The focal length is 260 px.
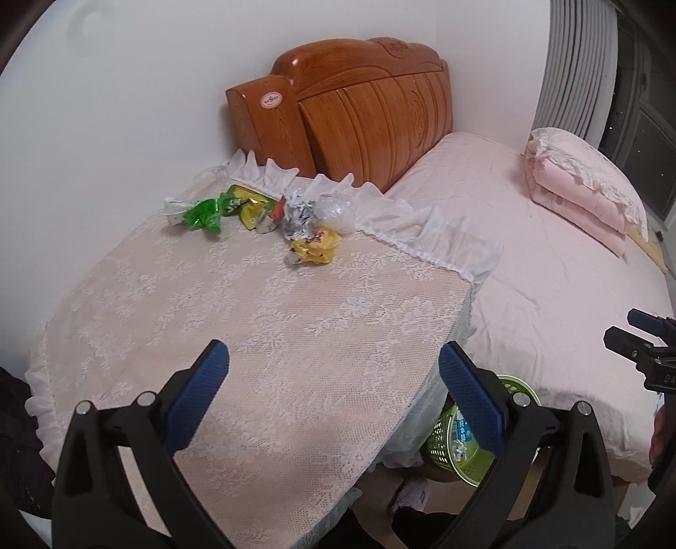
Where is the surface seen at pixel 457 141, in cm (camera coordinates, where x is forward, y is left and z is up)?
(128.5, -74.6, 80.2)

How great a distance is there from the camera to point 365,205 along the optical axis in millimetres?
394

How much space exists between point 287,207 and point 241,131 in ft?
1.01

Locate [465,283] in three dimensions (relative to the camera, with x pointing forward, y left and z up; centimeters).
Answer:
(29.5, -16.6, -1.1)

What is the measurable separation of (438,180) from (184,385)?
1.14 metres

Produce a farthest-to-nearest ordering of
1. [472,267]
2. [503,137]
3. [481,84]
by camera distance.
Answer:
[503,137] > [481,84] > [472,267]

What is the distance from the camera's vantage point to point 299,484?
175 millimetres

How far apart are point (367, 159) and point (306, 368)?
673 mm

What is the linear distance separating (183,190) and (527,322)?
3.110 ft

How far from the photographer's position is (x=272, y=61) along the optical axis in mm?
484

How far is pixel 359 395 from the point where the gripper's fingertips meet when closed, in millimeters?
128

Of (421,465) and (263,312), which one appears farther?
(421,465)

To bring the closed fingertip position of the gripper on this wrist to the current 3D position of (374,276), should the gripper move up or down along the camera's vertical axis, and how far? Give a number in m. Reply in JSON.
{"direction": "up", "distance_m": 0.032}

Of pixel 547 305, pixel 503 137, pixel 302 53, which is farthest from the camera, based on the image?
pixel 503 137

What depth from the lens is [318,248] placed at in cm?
31.2

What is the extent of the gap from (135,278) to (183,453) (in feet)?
0.99

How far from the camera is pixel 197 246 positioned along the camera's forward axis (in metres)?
0.38

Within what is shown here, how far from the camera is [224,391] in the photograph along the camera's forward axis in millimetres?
236

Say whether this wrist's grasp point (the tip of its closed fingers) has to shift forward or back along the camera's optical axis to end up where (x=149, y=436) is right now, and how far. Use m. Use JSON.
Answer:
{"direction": "back", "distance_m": 0.083}

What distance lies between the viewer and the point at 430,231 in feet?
1.10

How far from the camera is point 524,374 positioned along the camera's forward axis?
0.50 metres

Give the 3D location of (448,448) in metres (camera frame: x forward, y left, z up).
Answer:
(0.406, -0.236, -0.354)

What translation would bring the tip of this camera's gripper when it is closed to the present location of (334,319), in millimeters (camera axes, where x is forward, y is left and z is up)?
(152, -2, -14)

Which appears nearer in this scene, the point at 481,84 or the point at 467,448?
the point at 467,448

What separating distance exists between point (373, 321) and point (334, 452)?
14.4cm

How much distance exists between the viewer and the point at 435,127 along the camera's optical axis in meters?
1.11

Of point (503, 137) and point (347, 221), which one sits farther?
point (503, 137)
